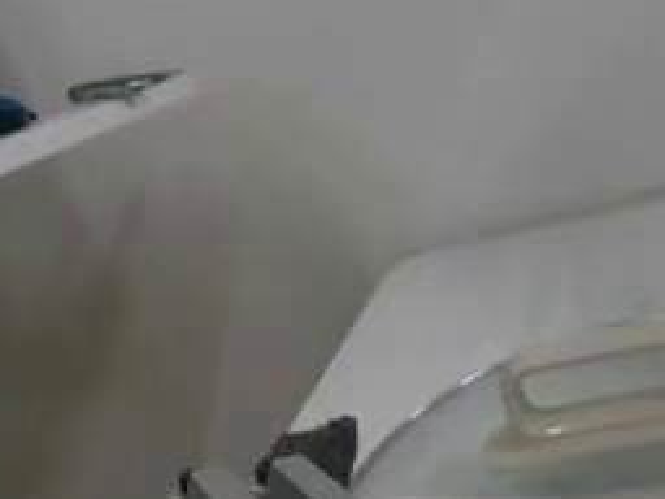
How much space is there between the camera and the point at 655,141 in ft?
2.215

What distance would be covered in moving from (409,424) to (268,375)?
16.25 inches

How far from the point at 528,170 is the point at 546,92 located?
69mm

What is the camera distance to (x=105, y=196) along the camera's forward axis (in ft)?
2.839

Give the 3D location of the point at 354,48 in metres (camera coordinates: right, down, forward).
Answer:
(0.021, -0.171, 0.733)

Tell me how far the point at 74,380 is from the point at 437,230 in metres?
0.436

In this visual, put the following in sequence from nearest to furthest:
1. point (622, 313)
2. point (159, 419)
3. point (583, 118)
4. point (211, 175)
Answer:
1. point (622, 313)
2. point (583, 118)
3. point (211, 175)
4. point (159, 419)

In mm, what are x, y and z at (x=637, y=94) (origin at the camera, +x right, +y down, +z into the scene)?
(250, -127, 667)

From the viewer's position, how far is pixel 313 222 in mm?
803

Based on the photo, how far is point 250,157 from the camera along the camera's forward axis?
31.53 inches

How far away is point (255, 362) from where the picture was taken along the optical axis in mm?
877

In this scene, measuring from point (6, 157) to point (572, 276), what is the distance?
1.192ft

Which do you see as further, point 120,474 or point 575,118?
point 120,474

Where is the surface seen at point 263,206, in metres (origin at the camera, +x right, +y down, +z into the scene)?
(-0.059, -0.040, 0.814)

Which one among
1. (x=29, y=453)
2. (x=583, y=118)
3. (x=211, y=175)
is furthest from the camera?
(x=29, y=453)

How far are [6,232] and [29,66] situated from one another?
17.5 cm

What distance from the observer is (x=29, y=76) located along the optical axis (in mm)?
845

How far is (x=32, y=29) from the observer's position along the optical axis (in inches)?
32.56

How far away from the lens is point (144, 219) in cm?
86.1

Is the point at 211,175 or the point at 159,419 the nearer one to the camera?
the point at 211,175

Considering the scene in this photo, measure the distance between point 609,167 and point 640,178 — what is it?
0.028 metres

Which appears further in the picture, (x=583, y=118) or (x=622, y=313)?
(x=583, y=118)

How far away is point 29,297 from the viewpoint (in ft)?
3.070
